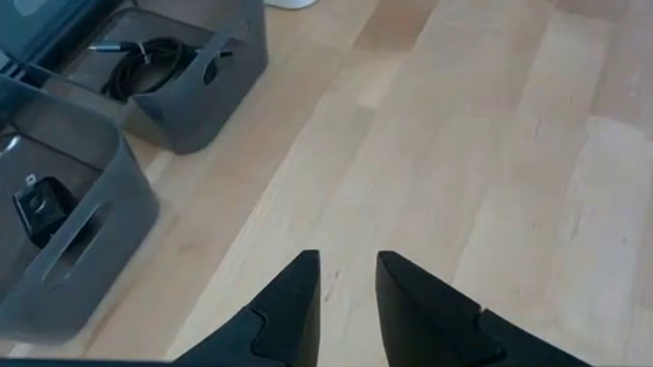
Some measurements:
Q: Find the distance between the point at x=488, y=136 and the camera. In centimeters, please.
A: 34.0 centimeters
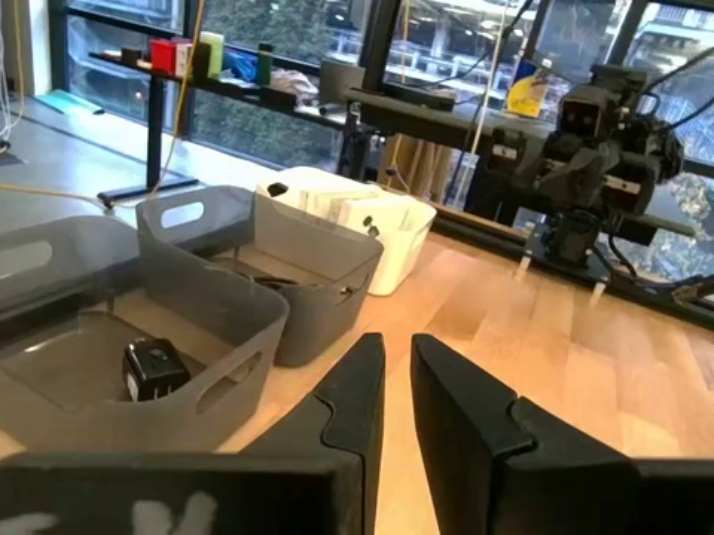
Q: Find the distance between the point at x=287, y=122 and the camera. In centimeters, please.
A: 347.2 centimeters
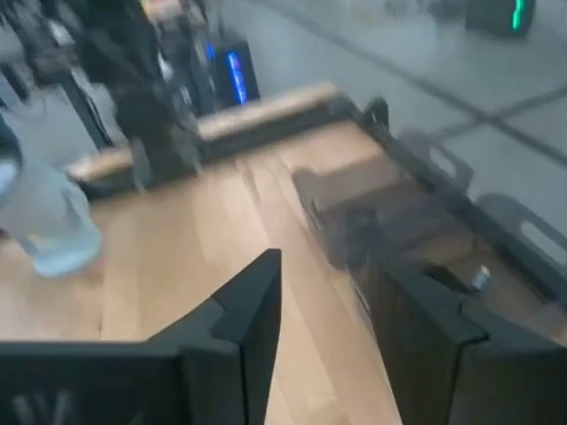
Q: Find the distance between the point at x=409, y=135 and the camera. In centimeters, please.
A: 54.2 centimeters
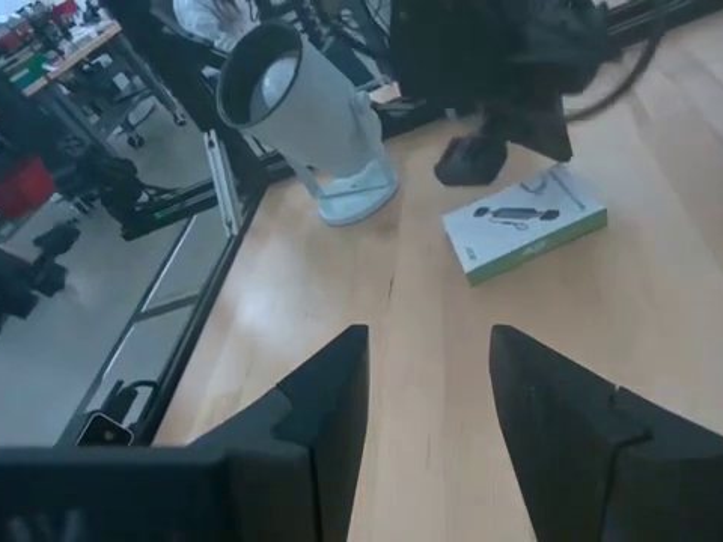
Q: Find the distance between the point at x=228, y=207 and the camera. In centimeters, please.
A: 68.0 centimeters
